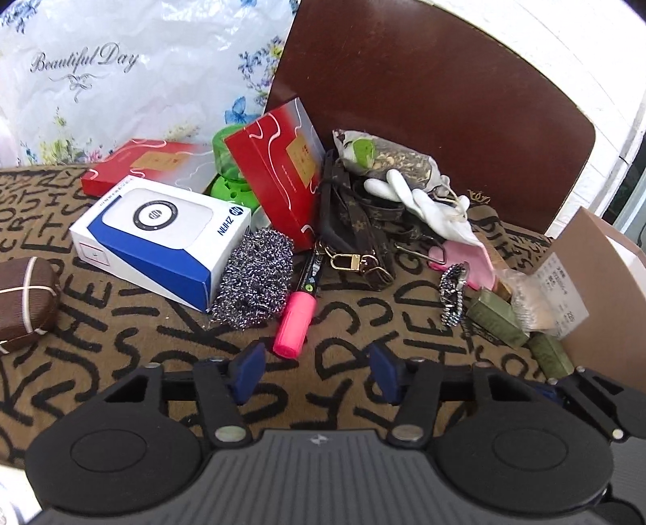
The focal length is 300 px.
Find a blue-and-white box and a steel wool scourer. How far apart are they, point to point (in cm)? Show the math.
Blue-and-white box: at (161, 238), depth ≈ 17.0 cm
Steel wool scourer: at (254, 279), depth ≈ 17.5 cm
Difference in the image plane ≈ 6.6 cm
Depth difference = 17.5 - 17.0 = 0.5 cm
Distance = √(difference in the image plane² + depth difference²) = √(6.6² + 0.5²) = 6.6 cm
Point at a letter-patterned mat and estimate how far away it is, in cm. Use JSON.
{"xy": [403, 307], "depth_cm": 23.1}
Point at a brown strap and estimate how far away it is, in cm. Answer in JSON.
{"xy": [355, 226], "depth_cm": 22.3}
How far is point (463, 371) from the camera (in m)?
0.09
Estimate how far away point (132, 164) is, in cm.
23.9
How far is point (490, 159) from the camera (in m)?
0.34
